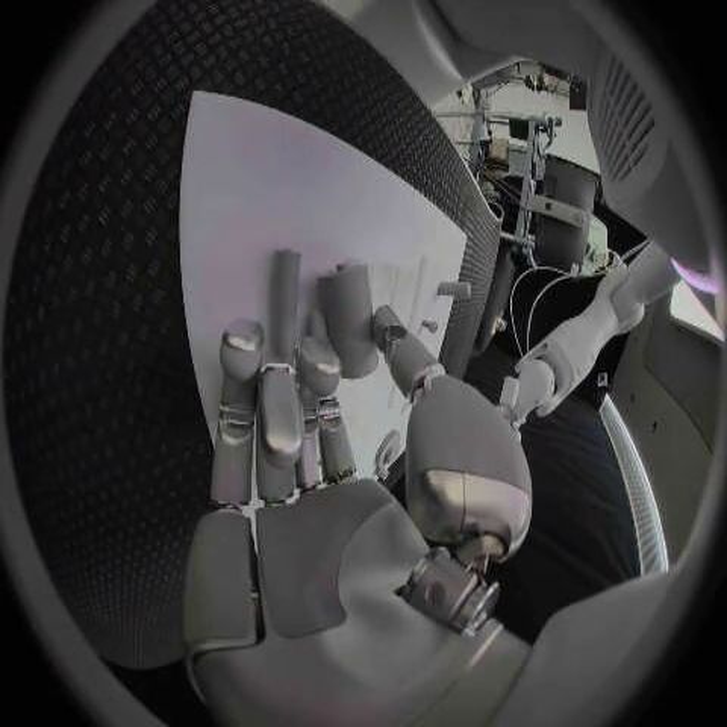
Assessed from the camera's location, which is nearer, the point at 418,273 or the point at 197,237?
the point at 197,237

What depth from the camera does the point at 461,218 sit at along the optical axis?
0.917 feet

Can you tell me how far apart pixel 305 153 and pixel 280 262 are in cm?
5.8

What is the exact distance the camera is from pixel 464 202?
0.270 meters

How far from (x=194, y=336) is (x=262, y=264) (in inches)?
1.97

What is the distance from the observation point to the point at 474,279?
1.430 ft

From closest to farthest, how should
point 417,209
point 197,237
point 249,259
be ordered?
point 197,237
point 249,259
point 417,209

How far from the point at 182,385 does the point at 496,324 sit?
5.745ft

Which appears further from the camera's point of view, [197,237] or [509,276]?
[509,276]

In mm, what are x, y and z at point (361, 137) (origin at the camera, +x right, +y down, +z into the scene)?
(2, -133, 115)

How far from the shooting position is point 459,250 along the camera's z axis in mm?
303

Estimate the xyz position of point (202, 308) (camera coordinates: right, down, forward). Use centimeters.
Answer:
(-8.2, -2.2, 8.6)

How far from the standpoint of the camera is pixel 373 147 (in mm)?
125

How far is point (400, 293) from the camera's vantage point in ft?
0.692

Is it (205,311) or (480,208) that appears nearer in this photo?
(205,311)

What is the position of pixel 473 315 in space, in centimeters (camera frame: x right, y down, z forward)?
(34.5, -11.1, 54.3)

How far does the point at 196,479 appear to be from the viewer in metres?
0.111

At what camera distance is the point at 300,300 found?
130mm

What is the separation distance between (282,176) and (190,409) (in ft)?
0.407

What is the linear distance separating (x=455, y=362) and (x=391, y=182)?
477 millimetres

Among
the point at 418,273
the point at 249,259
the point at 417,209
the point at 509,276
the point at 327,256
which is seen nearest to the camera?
the point at 249,259

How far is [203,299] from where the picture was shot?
8.5cm

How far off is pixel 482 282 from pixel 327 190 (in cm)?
56.1
